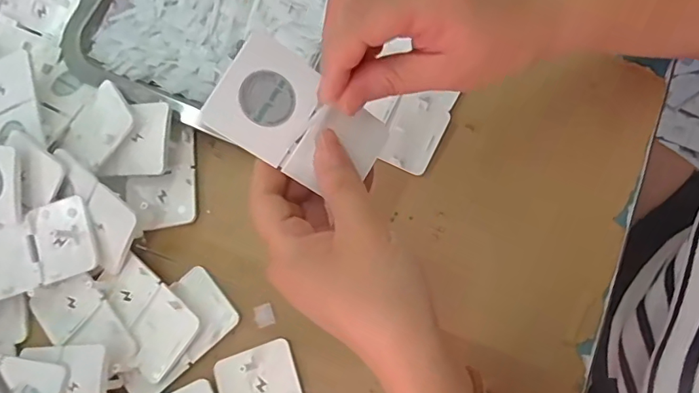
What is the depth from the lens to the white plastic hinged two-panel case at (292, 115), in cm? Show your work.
Edges: (224, 73), (371, 171)
Real size across the view ≈ 8.9 cm
Size in pixels = √((371 - 224)² + (171 - 73)²) = 177 px
Focal length ≈ 470 px
Distance from the camera = focal length · real size / size in pixels = 470 · 8.9 / 177 = 23.6 cm
